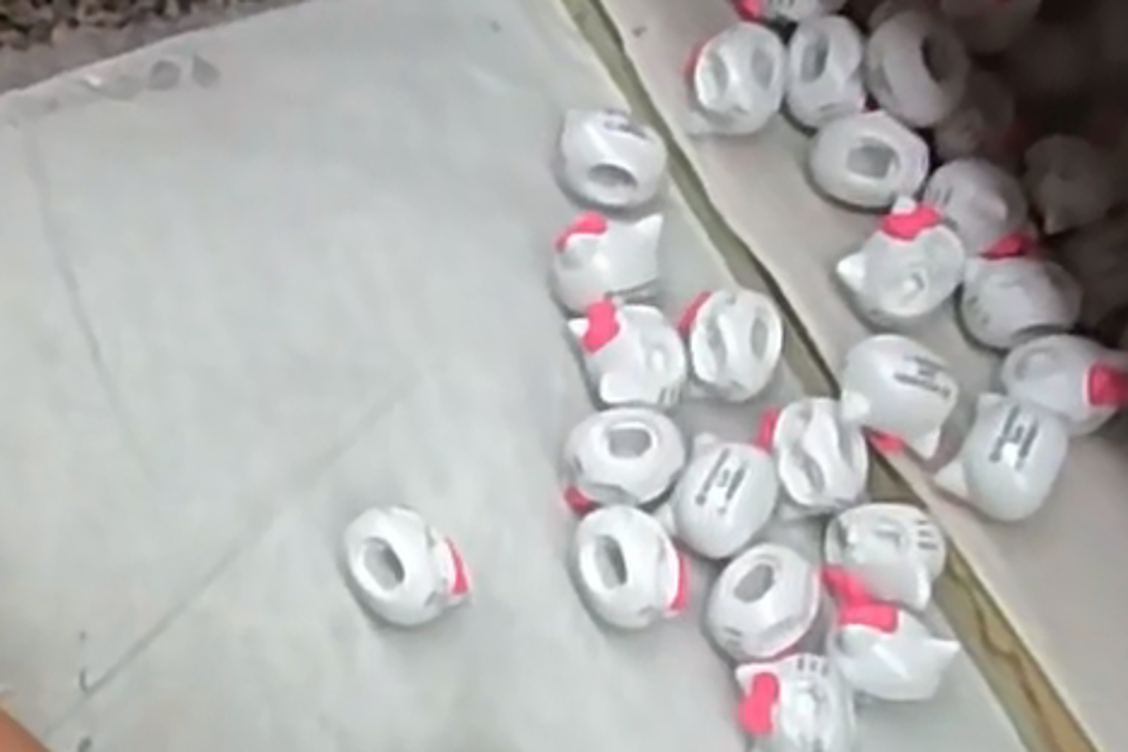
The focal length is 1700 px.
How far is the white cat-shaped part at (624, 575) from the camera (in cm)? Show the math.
Endpoints: (629, 505), (629, 632)
Physical size ≈ 2.7 cm
Size in pixels = 632 − 505 = 127 px
Depth = focal length × physical size / size in pixels = 1700 × 2.7 / 127 = 36.1 cm
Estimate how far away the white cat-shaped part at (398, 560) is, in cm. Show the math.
Endpoints: (342, 568), (467, 568)
Physical size ≈ 2.6 cm
Size in pixels = 467 − 342 = 125 px
Depth = focal length × physical size / size in pixels = 1700 × 2.6 / 125 = 35.4 cm
